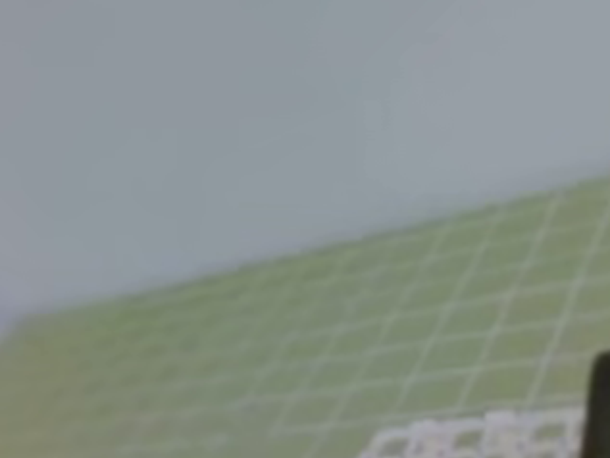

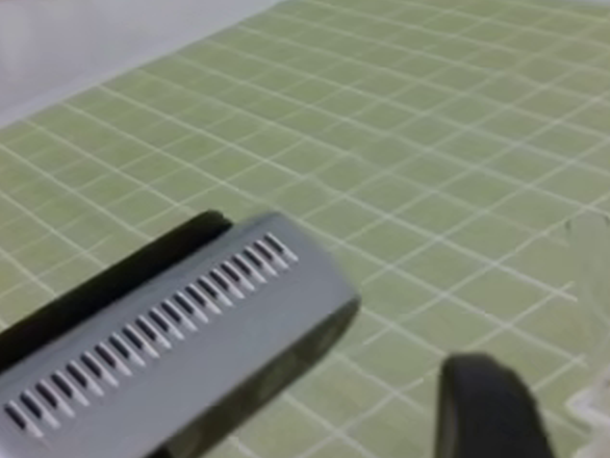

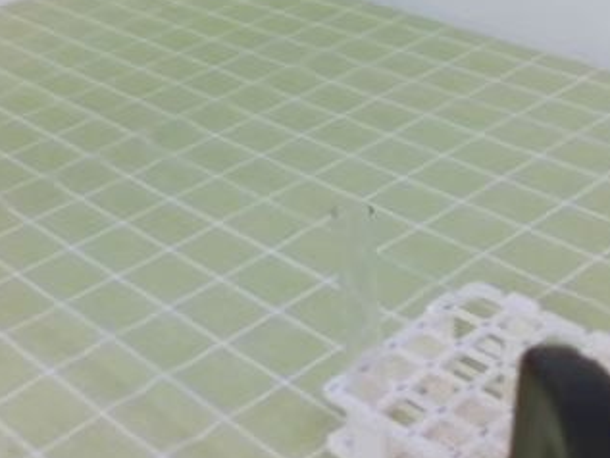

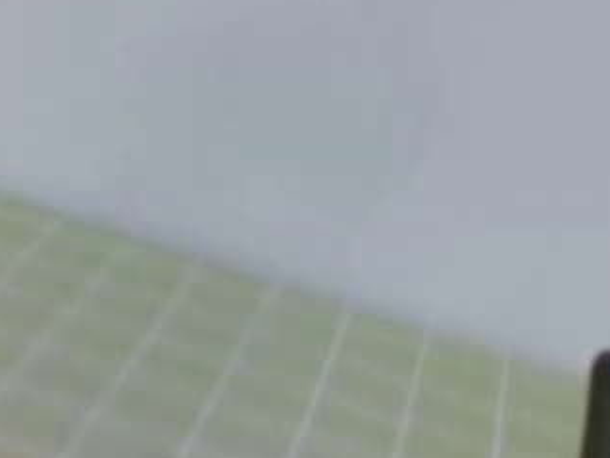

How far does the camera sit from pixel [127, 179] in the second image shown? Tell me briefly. Roughly 86.3cm from the viewpoint.
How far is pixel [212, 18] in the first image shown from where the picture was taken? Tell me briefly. About 94.2cm.
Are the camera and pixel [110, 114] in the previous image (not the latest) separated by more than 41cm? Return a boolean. True
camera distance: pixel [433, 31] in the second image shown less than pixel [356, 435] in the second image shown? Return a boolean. False
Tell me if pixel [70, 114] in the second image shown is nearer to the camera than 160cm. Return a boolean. True
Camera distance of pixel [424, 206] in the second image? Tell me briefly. Maybe 75.5cm.
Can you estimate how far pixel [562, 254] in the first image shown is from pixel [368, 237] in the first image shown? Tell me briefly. 22.3cm or so.
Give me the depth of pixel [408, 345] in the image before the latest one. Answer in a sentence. It's about 49.3cm away.
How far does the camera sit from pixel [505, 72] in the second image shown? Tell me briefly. Estimated at 91.4cm.
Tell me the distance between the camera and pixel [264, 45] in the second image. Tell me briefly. Estimated at 106.0cm.
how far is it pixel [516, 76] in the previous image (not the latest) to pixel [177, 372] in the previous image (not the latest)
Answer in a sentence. My estimate is 40.9cm.
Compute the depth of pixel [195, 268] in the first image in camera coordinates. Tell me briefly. Maybe 110.4cm.
